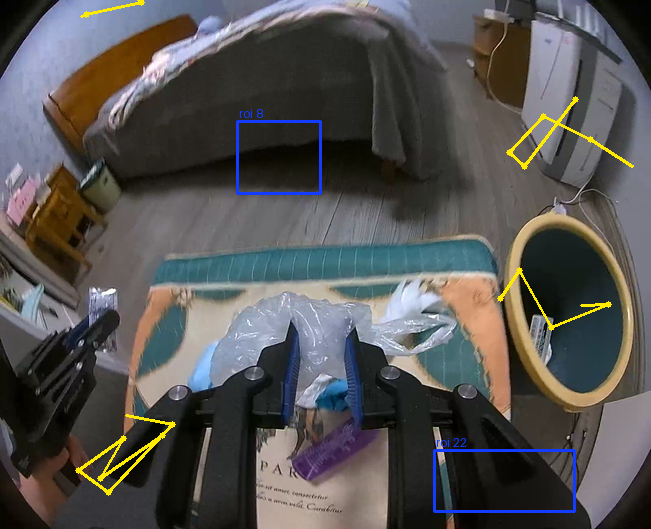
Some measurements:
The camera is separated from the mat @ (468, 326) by 22.6 cm.
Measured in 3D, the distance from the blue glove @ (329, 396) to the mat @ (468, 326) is 15.9 cm.
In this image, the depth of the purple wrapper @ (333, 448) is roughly 18.0 cm.
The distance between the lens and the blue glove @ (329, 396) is 20.5 cm.
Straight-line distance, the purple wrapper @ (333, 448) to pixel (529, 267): 38.0 cm.
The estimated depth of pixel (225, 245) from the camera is 68.8 cm.
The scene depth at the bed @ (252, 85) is 52.0 cm.
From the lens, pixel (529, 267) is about 30.0 cm away.
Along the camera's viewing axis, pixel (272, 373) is 7.7 cm out.
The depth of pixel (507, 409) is 17.0 cm.
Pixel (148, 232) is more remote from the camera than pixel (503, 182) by 24.1 cm.
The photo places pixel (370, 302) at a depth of 26.8 cm.
